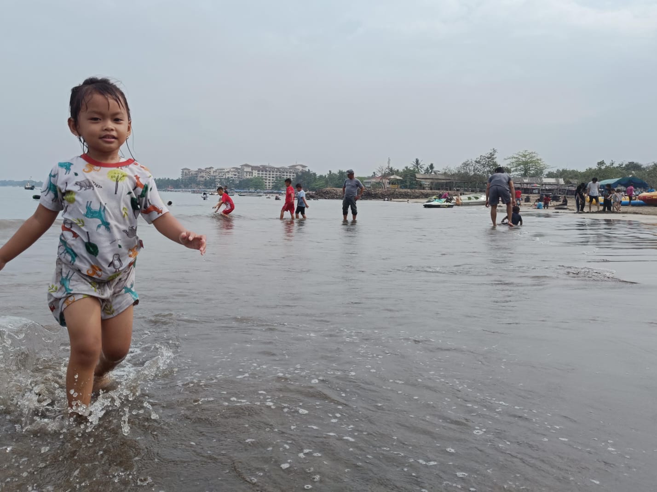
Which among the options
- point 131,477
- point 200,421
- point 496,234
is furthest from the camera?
point 496,234

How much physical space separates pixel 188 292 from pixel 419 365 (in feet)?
9.43

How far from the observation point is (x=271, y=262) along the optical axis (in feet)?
25.0

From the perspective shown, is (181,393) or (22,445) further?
(181,393)

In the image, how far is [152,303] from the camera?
4.72 m

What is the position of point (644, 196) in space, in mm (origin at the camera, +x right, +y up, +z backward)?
(18156, 2826, -31861)

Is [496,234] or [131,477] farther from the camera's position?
[496,234]

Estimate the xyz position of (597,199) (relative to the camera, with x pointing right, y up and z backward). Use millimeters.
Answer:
(12105, 2109, -24898)

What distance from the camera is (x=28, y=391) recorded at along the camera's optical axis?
2.66m

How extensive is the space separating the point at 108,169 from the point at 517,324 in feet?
9.80

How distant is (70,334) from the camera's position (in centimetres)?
245

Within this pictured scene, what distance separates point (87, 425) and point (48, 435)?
0.15m

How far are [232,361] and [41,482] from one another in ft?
4.58

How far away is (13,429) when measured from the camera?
2262mm

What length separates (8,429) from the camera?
2.27m

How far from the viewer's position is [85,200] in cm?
253

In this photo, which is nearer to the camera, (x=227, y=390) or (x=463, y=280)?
(x=227, y=390)

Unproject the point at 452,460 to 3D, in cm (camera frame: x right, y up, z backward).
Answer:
(46, -79, -203)

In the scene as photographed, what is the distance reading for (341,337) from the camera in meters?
3.68

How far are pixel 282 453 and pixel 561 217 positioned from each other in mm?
23070

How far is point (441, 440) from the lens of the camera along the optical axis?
7.17 feet

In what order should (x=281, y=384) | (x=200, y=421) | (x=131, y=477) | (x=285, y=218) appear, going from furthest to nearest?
(x=285, y=218)
(x=281, y=384)
(x=200, y=421)
(x=131, y=477)

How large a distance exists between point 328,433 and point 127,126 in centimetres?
177
